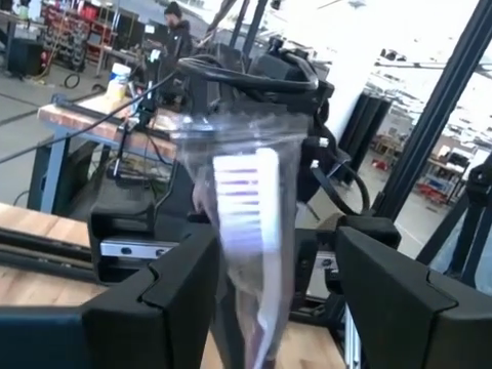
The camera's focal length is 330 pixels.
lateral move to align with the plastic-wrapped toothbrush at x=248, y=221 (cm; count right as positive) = -1.0
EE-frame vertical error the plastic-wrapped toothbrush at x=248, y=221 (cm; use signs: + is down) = -1.1
